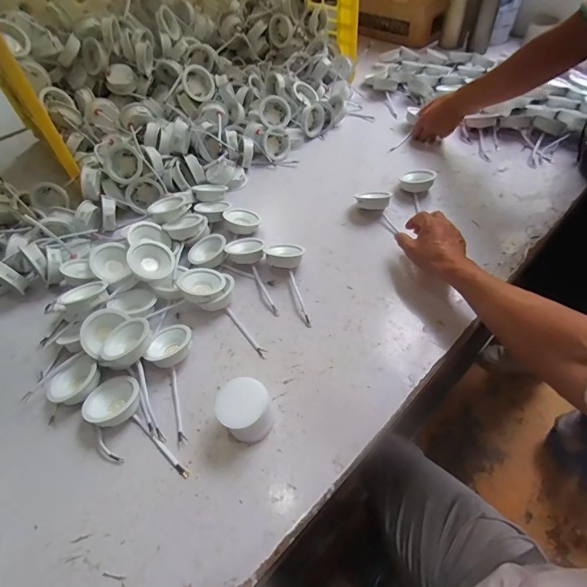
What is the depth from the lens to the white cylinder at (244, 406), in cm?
46.8
